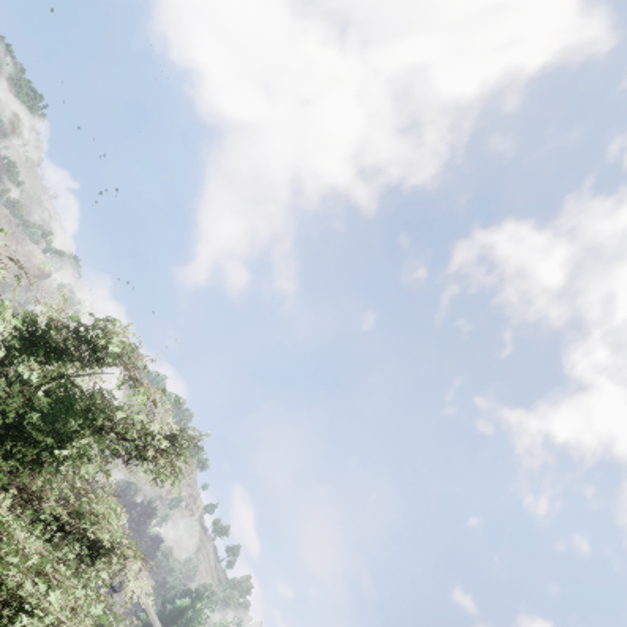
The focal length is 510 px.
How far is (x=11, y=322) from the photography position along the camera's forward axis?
4569mm

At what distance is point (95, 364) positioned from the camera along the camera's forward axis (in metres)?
5.65

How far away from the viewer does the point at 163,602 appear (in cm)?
4066

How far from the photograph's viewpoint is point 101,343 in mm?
5332

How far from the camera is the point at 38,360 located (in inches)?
229

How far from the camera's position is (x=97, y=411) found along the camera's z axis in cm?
558

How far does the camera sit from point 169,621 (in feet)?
105
